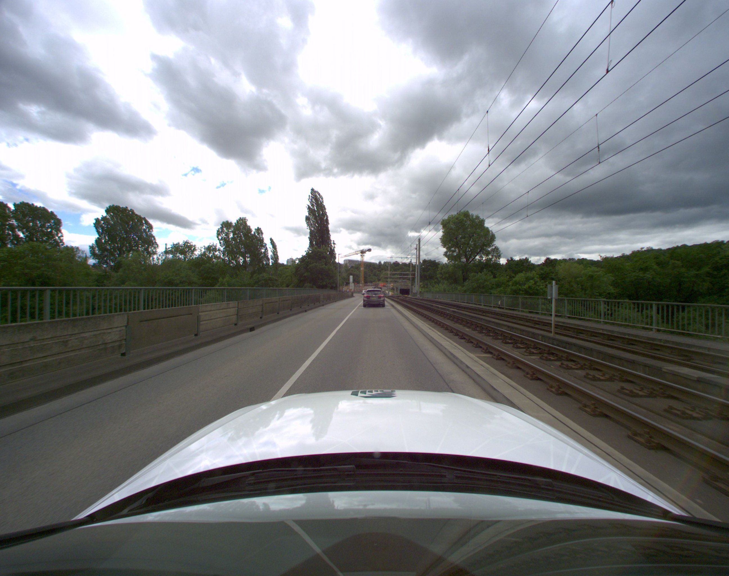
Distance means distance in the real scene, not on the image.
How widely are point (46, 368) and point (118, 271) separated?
85592mm

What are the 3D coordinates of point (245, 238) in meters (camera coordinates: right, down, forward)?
(-31.66, -12.02, 69.44)

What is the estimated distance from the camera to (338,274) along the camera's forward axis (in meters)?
57.5

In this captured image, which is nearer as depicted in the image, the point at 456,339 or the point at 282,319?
the point at 456,339

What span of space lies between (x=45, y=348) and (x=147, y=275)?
283 feet

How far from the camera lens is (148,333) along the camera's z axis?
5.68 metres

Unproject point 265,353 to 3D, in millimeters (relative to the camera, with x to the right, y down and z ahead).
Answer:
(-2448, 1548, 6408)

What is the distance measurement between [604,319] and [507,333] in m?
5.68

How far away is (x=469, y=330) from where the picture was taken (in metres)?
10.2

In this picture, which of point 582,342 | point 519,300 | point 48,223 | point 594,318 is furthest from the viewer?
point 48,223

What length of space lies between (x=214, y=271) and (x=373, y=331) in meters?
78.3

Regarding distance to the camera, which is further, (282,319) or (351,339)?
(282,319)

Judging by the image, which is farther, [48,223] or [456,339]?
[48,223]

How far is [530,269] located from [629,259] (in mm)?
20063

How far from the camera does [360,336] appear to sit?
28.2 feet

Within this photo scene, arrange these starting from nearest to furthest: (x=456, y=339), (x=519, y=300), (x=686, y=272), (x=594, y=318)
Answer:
(x=456, y=339)
(x=594, y=318)
(x=519, y=300)
(x=686, y=272)

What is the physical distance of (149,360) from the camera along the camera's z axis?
5.26m

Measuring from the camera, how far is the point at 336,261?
60455mm

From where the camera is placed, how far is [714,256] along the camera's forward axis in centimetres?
5887

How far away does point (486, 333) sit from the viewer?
9.02 m

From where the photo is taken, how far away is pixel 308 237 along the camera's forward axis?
70854mm

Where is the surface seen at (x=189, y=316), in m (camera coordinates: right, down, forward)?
(-4.64, 0.76, 7.04)

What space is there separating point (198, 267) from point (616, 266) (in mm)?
102984
